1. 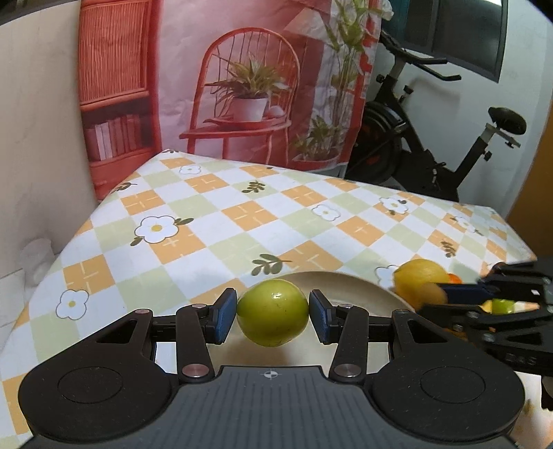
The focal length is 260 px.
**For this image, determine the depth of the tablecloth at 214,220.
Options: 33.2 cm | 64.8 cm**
33.2 cm

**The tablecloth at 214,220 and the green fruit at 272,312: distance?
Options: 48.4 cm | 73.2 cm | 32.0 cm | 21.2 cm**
21.2 cm

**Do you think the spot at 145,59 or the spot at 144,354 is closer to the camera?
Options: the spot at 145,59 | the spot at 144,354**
the spot at 144,354

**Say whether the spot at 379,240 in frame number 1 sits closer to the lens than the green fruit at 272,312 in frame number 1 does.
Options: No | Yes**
No

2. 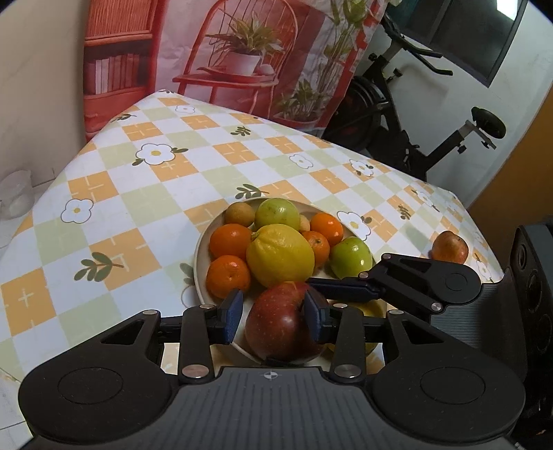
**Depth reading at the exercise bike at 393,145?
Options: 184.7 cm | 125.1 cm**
125.1 cm

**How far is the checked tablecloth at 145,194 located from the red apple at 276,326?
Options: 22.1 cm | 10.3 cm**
22.1 cm

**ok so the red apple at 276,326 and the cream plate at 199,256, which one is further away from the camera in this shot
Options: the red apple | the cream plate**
the cream plate

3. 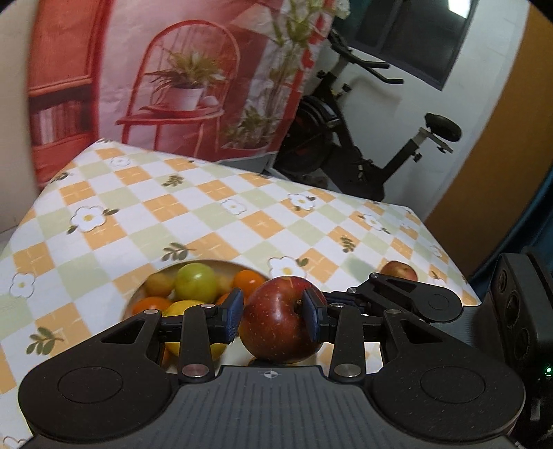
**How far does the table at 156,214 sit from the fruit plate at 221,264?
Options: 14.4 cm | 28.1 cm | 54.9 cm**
14.4 cm

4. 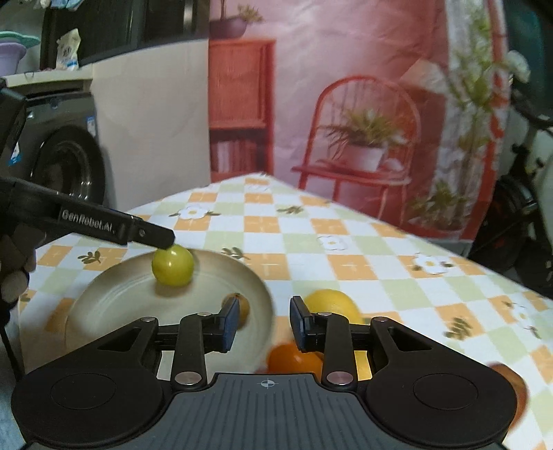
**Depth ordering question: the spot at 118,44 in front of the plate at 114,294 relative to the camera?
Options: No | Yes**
No

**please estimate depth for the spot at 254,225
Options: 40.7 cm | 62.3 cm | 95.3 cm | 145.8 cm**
40.7 cm

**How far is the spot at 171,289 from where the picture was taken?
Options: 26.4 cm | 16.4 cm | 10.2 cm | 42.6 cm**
26.4 cm

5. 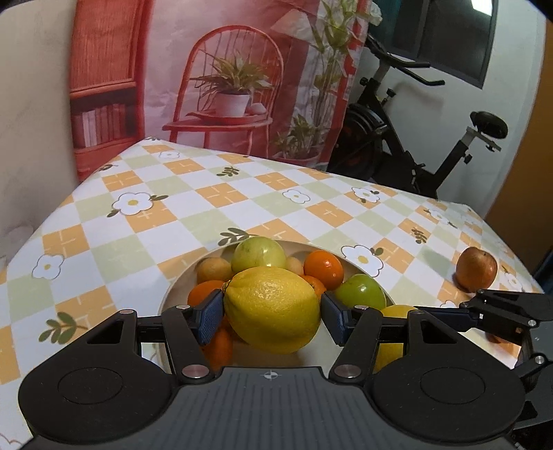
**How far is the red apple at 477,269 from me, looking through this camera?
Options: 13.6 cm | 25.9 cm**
25.9 cm

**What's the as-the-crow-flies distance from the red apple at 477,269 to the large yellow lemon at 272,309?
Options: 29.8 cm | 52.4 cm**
29.8 cm

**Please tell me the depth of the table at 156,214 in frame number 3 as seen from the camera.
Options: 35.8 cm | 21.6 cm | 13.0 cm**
35.8 cm

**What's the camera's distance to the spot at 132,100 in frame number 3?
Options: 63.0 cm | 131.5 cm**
63.0 cm

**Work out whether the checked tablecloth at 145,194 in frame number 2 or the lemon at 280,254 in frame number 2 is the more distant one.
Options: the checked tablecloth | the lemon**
the checked tablecloth

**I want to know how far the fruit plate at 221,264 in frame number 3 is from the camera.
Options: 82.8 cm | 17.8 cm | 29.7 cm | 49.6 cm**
29.7 cm

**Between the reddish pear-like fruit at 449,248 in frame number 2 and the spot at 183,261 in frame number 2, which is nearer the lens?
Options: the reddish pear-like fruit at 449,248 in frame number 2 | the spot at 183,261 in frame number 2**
the spot at 183,261 in frame number 2

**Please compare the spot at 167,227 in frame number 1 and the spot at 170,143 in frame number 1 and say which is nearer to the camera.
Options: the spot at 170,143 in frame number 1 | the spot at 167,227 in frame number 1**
the spot at 167,227 in frame number 1

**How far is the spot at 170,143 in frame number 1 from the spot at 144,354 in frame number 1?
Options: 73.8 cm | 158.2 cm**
73.8 cm

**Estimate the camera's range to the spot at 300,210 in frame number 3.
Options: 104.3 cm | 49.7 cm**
49.7 cm

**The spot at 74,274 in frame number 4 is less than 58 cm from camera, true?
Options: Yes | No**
Yes

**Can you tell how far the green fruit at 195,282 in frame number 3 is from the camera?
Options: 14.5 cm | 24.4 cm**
24.4 cm

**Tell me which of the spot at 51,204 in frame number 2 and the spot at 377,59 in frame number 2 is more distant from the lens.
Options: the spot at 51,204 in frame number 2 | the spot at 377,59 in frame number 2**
the spot at 377,59 in frame number 2

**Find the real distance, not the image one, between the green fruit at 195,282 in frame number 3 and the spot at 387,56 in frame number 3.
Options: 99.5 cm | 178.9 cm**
178.9 cm

